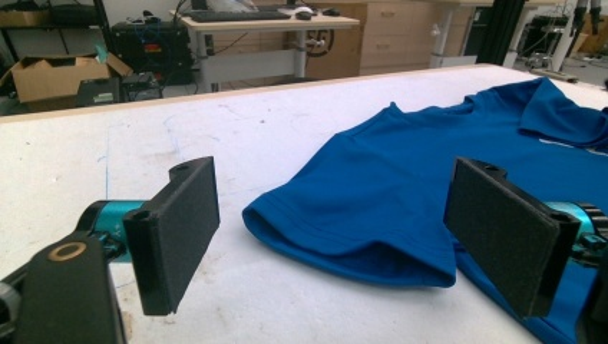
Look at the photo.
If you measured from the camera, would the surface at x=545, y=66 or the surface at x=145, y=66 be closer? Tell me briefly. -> That would be the surface at x=145, y=66.
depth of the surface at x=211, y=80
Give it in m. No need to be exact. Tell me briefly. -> Its depth is about 1.8 metres.
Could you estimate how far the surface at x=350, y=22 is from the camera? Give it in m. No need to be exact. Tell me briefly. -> Somewhere near 1.5 metres.
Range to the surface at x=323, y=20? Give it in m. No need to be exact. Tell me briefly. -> The surface at x=323, y=20 sits about 1.5 metres away.
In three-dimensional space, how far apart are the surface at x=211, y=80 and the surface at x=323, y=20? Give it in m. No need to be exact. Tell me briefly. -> That's roughly 0.7 metres.
